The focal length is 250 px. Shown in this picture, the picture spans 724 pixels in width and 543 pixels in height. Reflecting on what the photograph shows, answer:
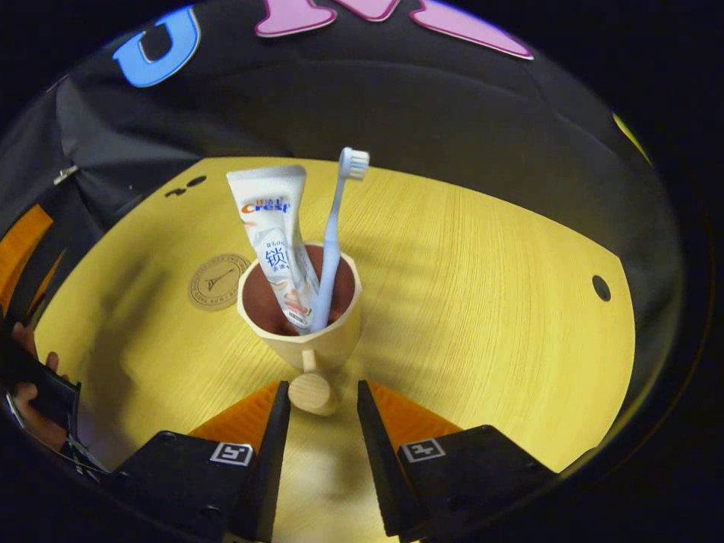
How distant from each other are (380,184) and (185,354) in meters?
0.381

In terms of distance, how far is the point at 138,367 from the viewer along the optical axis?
16.8cm

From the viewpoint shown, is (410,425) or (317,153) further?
(317,153)

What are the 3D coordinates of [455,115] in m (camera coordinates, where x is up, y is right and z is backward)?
(0.238, 0.140, -0.249)

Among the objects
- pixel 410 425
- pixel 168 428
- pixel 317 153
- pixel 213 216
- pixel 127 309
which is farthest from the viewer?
pixel 317 153

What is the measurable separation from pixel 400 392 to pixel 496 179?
36.4cm

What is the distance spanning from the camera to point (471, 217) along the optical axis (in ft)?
1.058

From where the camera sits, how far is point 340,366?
0.629 ft

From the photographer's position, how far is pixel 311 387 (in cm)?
10.3

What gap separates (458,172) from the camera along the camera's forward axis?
1.134ft

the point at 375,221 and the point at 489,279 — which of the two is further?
the point at 375,221

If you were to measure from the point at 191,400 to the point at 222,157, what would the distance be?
25.67 inches

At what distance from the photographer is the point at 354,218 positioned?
32.0 cm

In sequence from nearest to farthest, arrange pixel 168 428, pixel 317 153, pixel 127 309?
pixel 168 428 → pixel 127 309 → pixel 317 153

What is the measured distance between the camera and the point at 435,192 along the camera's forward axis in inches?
14.17

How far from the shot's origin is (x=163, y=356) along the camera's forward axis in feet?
0.602

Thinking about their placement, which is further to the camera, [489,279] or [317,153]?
[317,153]

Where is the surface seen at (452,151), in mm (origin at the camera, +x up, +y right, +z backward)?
(204, 146, -312)

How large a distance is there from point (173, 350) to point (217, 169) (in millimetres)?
498

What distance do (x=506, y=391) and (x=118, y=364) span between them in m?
0.435

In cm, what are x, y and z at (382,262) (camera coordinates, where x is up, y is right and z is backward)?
(1.1, 2.3, -26.8)

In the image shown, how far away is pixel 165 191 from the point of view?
43.8 cm

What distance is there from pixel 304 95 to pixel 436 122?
20.4cm
